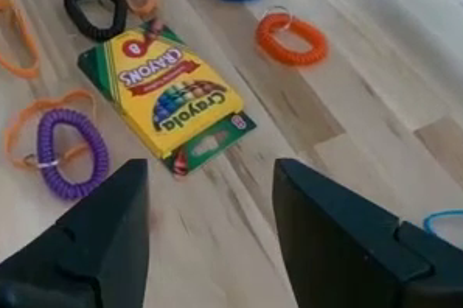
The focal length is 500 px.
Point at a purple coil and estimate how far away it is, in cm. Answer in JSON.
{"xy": [67, 185], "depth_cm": 29.4}
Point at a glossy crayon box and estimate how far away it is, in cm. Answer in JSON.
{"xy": [171, 97], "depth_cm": 33.8}
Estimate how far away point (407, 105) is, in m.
0.367
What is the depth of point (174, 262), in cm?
28.0
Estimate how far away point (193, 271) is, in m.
0.278
